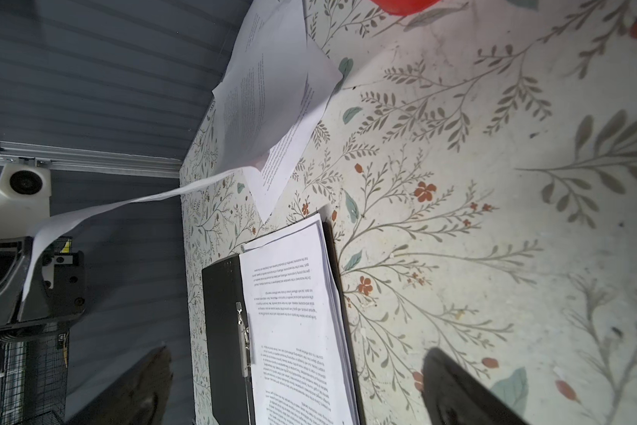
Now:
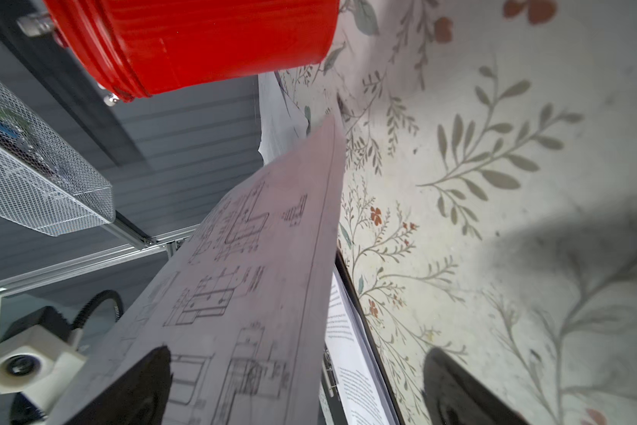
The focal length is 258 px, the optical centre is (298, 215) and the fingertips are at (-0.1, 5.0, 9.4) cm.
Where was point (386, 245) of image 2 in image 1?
[427, 222]
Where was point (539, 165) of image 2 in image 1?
out of view
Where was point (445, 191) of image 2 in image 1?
[561, 179]
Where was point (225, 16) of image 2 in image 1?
out of view
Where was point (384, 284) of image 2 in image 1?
[400, 262]
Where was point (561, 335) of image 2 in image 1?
out of view
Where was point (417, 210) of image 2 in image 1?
[505, 192]
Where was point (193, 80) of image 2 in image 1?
out of view
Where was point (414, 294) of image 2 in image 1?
[452, 273]
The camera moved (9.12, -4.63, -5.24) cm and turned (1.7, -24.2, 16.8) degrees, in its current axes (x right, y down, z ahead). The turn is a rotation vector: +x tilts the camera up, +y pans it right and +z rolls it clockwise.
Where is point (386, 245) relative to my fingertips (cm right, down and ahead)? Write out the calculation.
Same point in image 1: (427, 222)
Lens distortion: small
With the camera's turn undone = (427, 222) rotated by (-1.7, 24.2, -16.8) degrees = (607, 161)
Shift in x = 607 - 386 = 221 px
Pixels from centre = 607 - 298 = 309 px
Depth = (focal length * move right - pixels from centre * move ahead) / shift = (258 * 9.12 - 309 * (-5.24)) / 221 = (2352.96 - (-1619.16)) / 221 = 3972.12 / 221 = 18.0 cm
Right of the camera: about 6.1 cm
Down from the camera: about 1.9 cm
Offset = (right, down, depth) - fingertips = (6.1, 1.9, 18.0) - (-0.1, 5.0, 9.4) = (6.2, -3.1, 8.6) cm
Would closing now pinch that exact spot? no
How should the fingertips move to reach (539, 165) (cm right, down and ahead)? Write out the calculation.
Same point in image 1: out of view, so can't triangulate
Estimated depth: about 7.9 cm
Right of the camera = (x - centre x) * depth / focal length = (539 - 298) * 7.9 / 258 = 7.4 cm
Down from the camera = (y - centre y) * depth / focal length = (165 - 215) * 7.9 / 258 = -1.5 cm
Offset = (right, down, depth) - fingertips = (7.4, -1.5, 7.9) - (-0.1, 5.0, 9.4) = (7.5, -6.5, -1.5) cm
Would closing now pinch that exact spot? no
